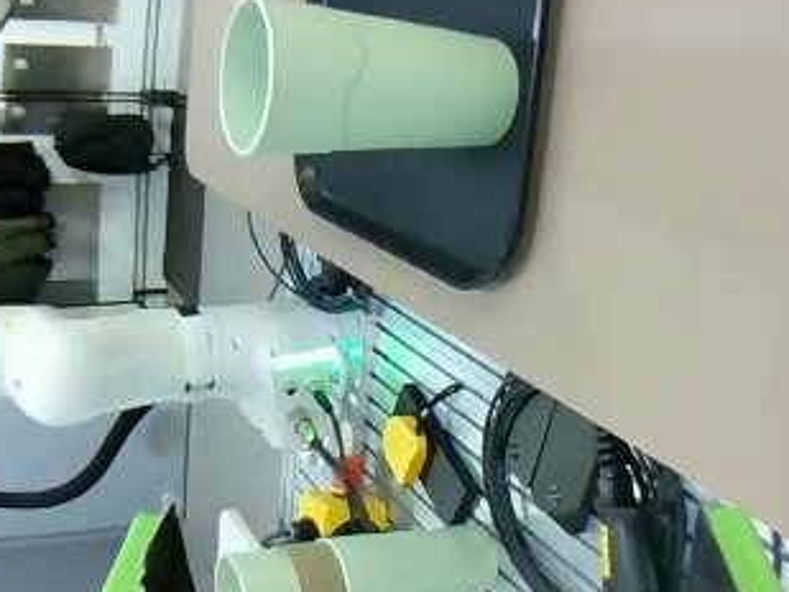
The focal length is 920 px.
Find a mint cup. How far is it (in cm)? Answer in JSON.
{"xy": [320, 80], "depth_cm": 45.8}
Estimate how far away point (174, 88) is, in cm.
438.9
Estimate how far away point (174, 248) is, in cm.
457.3
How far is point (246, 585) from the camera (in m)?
0.72
